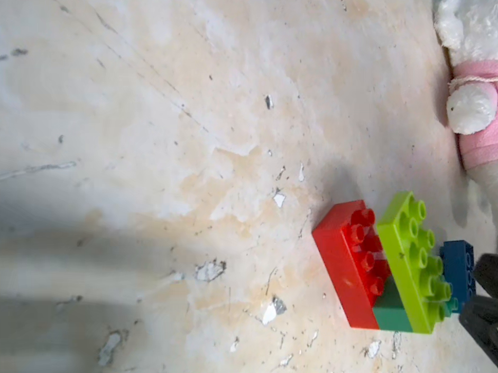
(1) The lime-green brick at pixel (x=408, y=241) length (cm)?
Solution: 6.3
